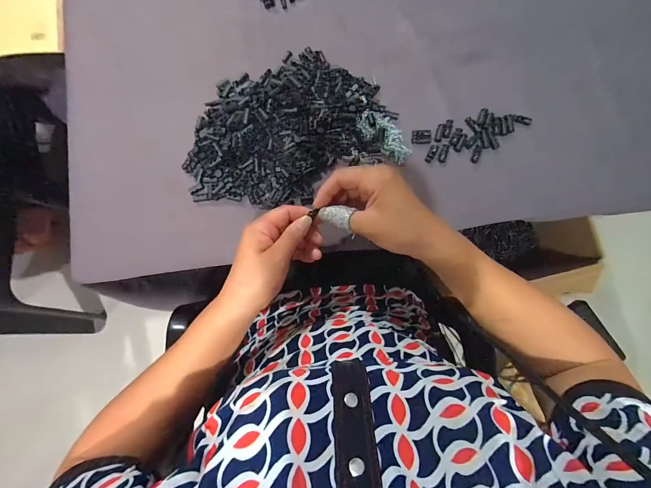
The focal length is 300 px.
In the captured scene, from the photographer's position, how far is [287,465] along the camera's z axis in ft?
0.638

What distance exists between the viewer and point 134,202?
0.467 m

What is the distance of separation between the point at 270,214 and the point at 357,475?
229 millimetres

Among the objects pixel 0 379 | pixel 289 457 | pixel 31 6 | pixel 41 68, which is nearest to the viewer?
pixel 289 457

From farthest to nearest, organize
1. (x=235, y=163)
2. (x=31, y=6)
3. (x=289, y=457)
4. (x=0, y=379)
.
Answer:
(x=0, y=379) → (x=31, y=6) → (x=235, y=163) → (x=289, y=457)

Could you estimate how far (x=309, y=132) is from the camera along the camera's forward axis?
387 mm

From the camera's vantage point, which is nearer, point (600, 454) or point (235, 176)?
point (600, 454)

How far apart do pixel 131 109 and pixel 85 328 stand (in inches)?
27.30

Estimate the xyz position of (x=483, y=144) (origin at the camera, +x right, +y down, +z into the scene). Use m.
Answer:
(0.213, -0.134, 0.402)

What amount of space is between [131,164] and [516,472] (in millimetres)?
578

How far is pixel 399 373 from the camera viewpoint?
250 millimetres

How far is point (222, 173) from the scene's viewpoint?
1.233 ft

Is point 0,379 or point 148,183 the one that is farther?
point 0,379

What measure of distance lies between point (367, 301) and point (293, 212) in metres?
0.180

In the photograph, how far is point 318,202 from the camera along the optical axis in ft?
1.017

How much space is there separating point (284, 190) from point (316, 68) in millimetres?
168

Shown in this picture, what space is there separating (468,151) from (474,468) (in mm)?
353

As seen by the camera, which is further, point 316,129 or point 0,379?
point 0,379

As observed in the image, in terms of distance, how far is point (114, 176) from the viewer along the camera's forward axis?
44.3 cm

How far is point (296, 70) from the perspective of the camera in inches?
15.83

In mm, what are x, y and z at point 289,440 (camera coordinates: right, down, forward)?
(-25, 136, 207)

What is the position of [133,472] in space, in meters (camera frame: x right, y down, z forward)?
(-0.156, 0.185, 0.241)

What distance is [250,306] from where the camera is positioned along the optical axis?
29.1 cm
